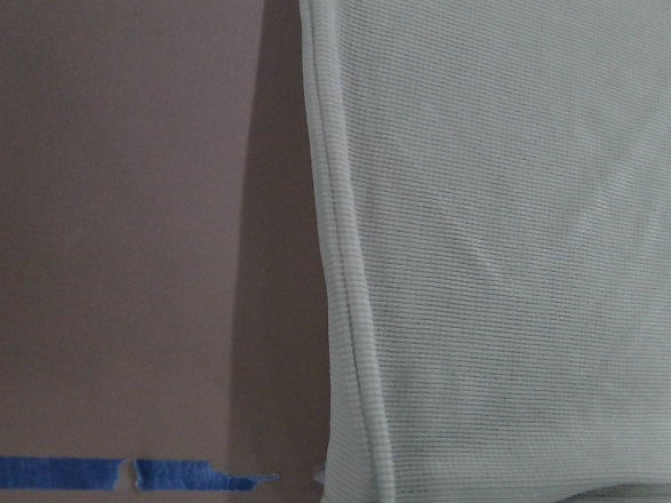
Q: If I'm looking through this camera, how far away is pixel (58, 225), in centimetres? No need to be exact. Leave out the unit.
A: 18
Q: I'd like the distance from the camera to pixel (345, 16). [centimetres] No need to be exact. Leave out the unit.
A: 22
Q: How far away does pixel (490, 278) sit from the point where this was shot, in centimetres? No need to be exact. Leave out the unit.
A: 23
